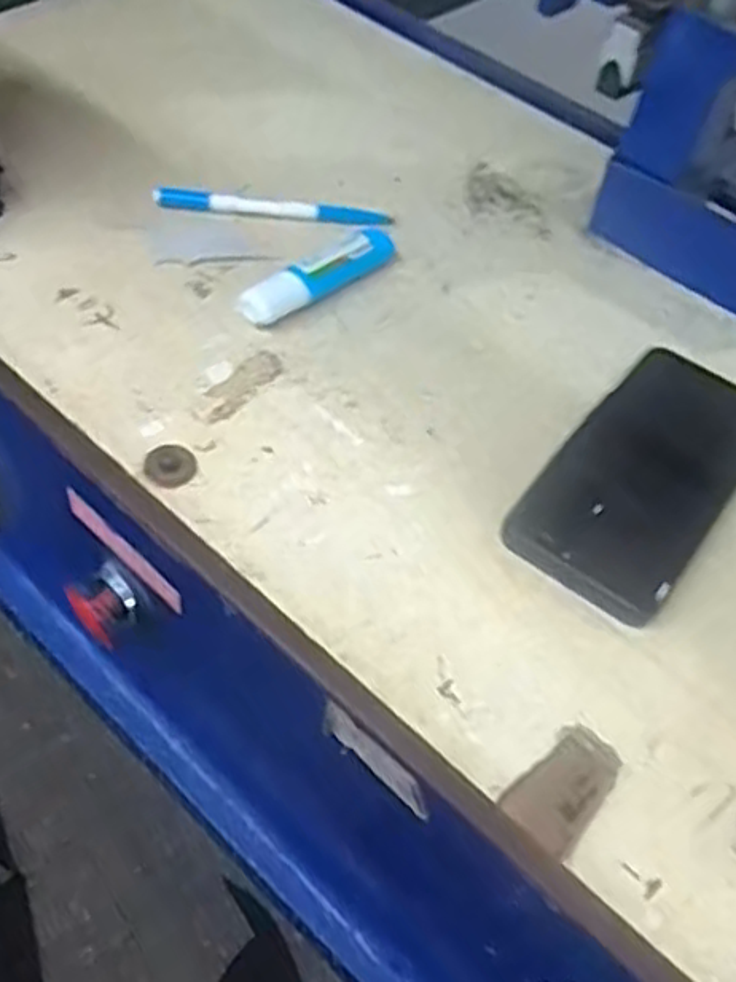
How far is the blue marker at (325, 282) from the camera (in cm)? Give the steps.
Opposite edges: (242, 315), (391, 238)
True size parallel to the image plane ≈ 9.1 cm
Size in pixels = √((391 − 242)² + (315 − 238)²) = 168 px
Focal length ≈ 930 px
Depth = focal length × true size / size in pixels = 930 × 9.1 / 168 = 50.4 cm
